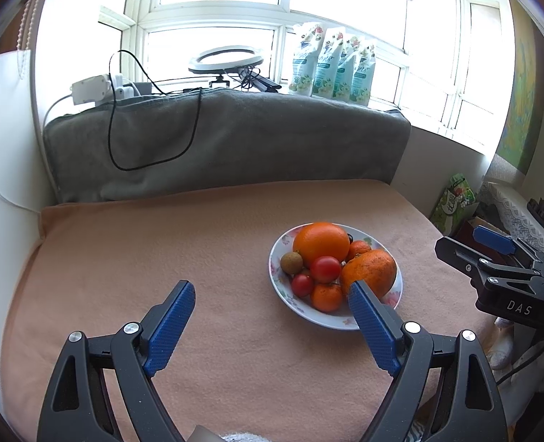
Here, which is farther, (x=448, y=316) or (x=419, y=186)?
(x=419, y=186)

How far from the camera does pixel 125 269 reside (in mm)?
258

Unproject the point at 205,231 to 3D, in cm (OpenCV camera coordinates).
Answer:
(-10.6, 1.6, 34.0)

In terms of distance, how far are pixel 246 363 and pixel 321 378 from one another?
78 millimetres

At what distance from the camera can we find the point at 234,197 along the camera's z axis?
0.409 meters

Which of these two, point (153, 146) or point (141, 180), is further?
point (141, 180)

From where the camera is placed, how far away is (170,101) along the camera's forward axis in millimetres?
300

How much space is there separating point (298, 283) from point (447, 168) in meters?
0.752

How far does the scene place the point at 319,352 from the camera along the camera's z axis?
0.662 ft

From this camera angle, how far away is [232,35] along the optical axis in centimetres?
79.9

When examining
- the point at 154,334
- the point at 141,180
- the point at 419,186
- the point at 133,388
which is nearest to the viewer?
the point at 133,388

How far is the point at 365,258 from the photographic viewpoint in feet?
0.739

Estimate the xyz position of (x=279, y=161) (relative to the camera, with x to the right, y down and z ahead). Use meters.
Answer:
(0.015, -0.115, 0.417)

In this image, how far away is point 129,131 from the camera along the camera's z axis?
28.9cm

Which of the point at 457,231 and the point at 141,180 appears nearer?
the point at 141,180

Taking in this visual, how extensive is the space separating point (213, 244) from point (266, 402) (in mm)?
228

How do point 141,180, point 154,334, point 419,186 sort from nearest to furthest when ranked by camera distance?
point 154,334 < point 141,180 < point 419,186

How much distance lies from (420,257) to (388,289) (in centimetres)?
18.3

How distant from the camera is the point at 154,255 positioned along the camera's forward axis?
287mm

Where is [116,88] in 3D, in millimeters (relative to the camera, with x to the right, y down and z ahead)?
(-275, -235, 262)

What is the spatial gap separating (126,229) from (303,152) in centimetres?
36.0

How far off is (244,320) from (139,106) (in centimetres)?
35.2

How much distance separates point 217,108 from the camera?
0.327 meters
